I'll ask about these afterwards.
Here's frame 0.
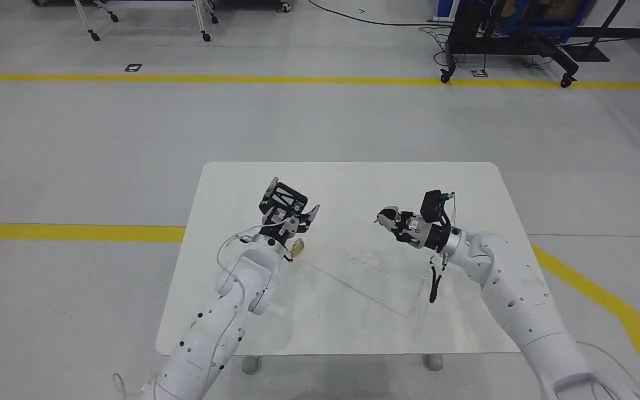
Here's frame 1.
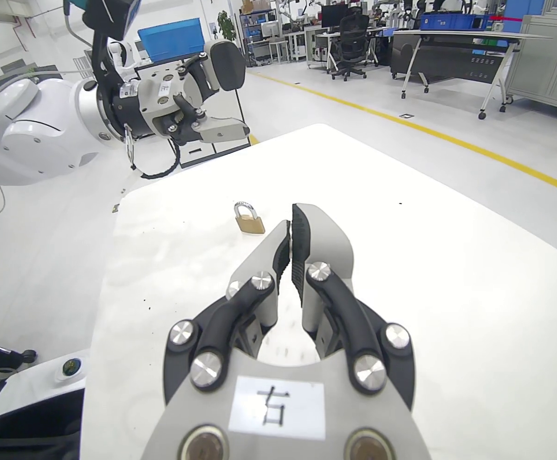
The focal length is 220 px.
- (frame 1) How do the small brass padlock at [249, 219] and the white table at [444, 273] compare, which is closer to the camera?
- Closer: the white table
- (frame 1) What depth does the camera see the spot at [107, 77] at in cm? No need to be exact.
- Somewhere near 21 cm.
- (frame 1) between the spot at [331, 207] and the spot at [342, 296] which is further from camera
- The spot at [331, 207], by depth.
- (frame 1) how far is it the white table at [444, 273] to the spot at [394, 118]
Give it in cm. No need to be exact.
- They're about 265 cm apart.
